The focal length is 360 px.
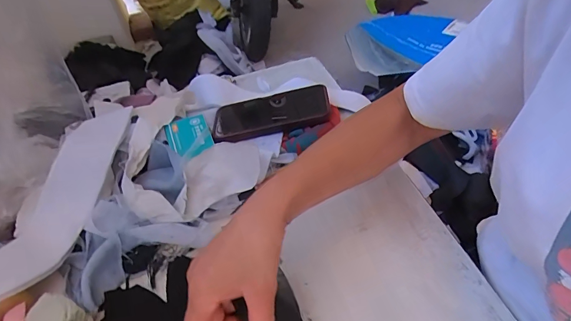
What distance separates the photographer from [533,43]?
0.242m

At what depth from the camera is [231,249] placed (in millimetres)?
279

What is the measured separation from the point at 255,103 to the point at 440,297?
0.342m

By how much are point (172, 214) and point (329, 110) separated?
23.9 centimetres

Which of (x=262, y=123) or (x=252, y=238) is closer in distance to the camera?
(x=252, y=238)

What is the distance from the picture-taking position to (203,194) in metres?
0.421

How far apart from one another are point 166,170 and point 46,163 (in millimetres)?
140

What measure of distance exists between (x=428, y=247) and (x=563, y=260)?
14.4 cm

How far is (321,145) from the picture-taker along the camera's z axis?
0.342 meters

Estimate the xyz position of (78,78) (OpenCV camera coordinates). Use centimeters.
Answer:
(-71.3, -28.2, 125.7)

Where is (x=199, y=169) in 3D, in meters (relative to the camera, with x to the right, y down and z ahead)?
(-0.100, 0.010, 0.424)

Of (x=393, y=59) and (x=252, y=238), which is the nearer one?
(x=252, y=238)

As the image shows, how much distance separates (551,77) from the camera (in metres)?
0.227

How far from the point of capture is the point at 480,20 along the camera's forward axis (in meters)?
0.289

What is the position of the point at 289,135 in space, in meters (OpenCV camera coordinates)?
(0.006, -0.034, 0.488)

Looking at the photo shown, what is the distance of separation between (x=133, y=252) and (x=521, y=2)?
1.344 feet

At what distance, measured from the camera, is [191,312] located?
0.265 metres

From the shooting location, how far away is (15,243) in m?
0.382

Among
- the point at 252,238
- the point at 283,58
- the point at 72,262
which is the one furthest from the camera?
the point at 283,58

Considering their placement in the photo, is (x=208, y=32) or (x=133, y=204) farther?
(x=208, y=32)

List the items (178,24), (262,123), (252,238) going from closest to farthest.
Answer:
(252,238) → (262,123) → (178,24)

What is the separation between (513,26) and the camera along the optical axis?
0.253m

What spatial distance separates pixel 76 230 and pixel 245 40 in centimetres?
119.4
